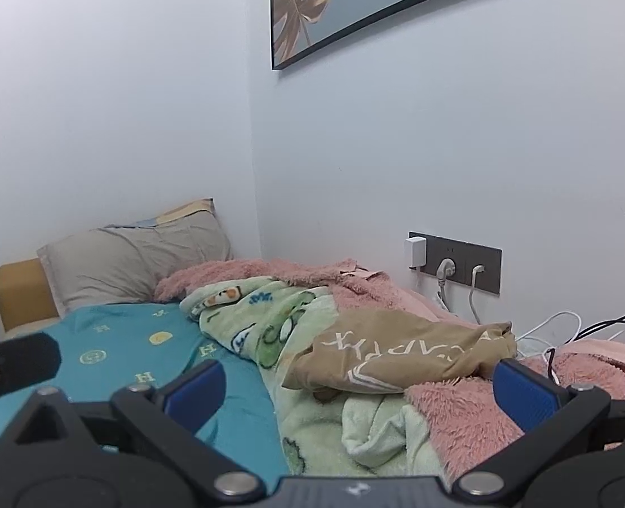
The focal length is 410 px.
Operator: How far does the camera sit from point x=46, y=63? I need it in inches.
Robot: 50.0 in
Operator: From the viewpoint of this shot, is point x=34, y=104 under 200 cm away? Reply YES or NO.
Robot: YES
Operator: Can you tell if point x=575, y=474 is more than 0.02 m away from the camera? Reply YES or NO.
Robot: YES
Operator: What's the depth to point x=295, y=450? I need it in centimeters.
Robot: 50.7 cm
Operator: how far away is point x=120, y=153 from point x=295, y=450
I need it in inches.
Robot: 54.2 in
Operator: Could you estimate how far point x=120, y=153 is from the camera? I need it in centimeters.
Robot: 148.3 cm
